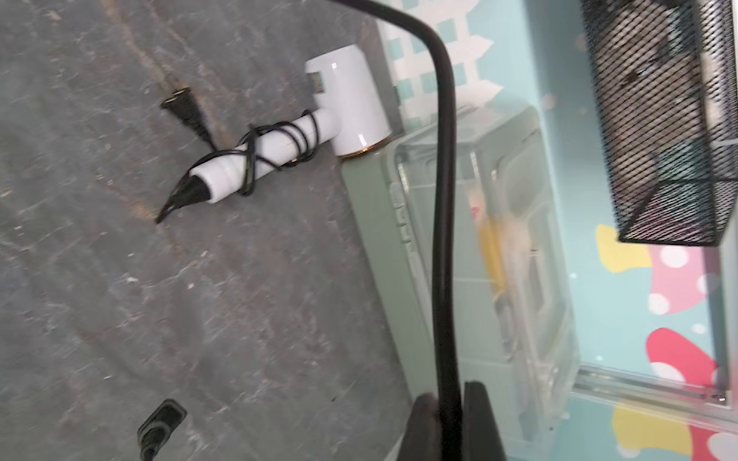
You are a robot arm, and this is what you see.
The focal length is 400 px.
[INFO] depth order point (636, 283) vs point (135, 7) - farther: point (636, 283)
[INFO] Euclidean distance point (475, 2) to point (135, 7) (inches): 15.3
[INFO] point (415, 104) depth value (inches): 25.4
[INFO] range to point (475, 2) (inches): 20.3
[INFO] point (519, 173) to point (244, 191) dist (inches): 11.6
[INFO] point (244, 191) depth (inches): 16.1
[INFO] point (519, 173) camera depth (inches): 17.5
